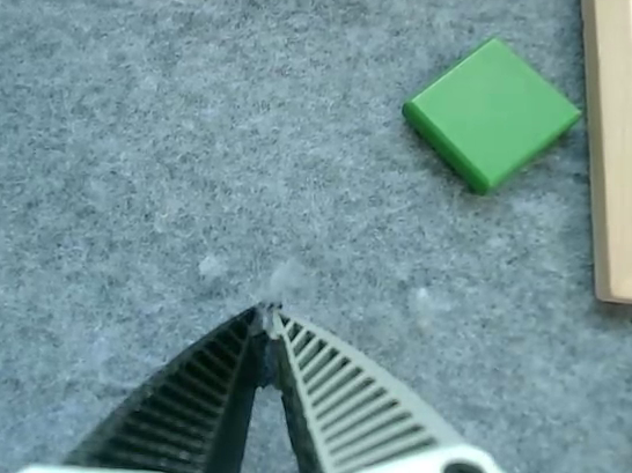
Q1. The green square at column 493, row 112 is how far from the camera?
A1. 0.149 m.

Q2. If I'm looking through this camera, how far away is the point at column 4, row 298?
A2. 0.155 m.

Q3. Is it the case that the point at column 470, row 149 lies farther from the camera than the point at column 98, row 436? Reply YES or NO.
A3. YES.

